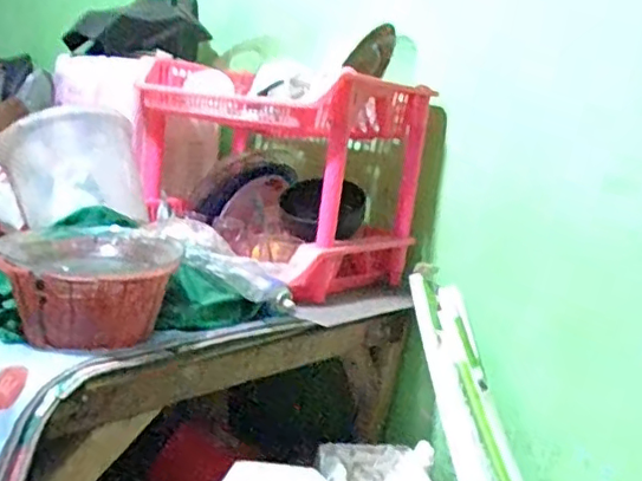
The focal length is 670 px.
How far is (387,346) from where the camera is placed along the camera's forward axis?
1.178m

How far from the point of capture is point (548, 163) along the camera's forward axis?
106.4 centimetres

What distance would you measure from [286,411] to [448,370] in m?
0.264

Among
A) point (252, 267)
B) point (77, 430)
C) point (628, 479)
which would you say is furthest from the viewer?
point (628, 479)

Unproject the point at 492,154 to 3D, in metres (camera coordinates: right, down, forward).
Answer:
(0.286, -0.144, 1.123)

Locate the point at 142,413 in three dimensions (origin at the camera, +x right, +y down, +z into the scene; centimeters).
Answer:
(-20.5, 19.8, 77.0)

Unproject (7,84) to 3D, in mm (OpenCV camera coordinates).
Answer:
(-823, -410, 1764)

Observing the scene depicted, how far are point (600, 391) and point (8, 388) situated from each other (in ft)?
2.722

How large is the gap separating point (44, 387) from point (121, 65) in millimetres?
695

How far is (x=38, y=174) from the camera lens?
999 millimetres

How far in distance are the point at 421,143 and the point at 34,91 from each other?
2.520ft

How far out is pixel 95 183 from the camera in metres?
1.047

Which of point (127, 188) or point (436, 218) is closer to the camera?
point (127, 188)

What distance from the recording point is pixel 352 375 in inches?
44.80

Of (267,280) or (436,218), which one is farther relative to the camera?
(436,218)

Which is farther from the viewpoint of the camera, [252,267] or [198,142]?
[198,142]

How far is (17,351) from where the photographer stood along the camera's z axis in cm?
72.6

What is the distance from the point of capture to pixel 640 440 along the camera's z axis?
3.306 ft

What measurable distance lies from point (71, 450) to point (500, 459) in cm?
65.1

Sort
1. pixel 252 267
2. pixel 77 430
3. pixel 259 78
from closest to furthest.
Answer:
pixel 77 430, pixel 252 267, pixel 259 78

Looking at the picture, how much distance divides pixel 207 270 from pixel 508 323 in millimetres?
519

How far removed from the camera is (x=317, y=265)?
100.6cm

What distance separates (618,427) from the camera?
3.369 feet
